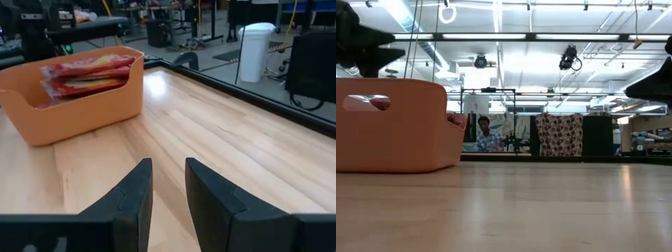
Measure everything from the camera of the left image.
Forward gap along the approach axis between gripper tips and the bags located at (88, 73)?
13.3 in
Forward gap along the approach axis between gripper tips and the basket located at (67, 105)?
10.9 in
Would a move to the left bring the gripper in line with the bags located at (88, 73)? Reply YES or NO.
YES
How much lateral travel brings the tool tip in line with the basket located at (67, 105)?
5.9 in to the left
